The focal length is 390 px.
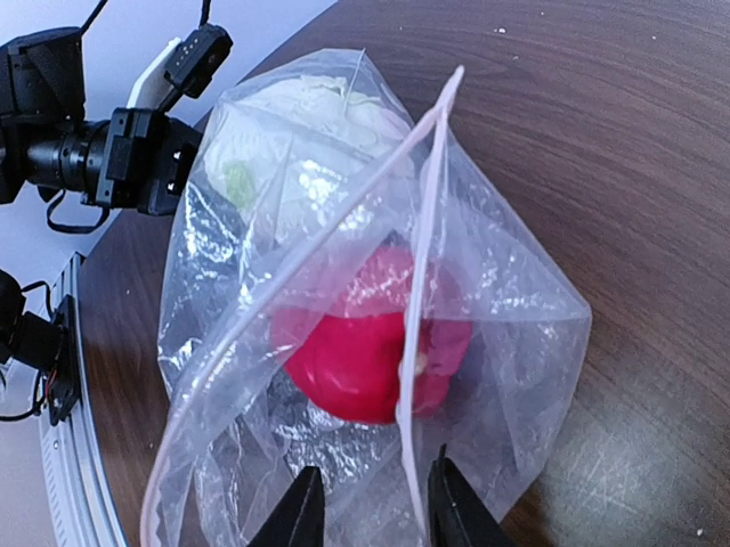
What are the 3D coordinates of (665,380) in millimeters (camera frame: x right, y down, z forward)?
(125, 46, 126)

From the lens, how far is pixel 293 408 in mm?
188

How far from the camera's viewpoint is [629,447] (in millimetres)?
122

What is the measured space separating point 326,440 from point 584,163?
206 millimetres

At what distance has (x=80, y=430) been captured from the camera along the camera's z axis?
28.7cm

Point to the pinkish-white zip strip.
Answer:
(416, 295)

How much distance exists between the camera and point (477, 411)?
0.156 metres

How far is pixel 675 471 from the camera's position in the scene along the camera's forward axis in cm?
10.7

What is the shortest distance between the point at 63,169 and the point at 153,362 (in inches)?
6.64

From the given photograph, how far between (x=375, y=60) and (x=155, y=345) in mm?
338

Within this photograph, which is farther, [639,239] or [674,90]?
[674,90]

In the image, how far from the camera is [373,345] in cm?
12.2

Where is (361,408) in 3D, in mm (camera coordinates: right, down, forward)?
(-3, 46, 123)

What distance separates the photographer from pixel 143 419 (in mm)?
252

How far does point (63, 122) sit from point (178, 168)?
0.108 metres

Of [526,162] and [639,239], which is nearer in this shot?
[639,239]

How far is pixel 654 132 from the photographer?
180 mm

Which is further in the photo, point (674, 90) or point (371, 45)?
point (371, 45)
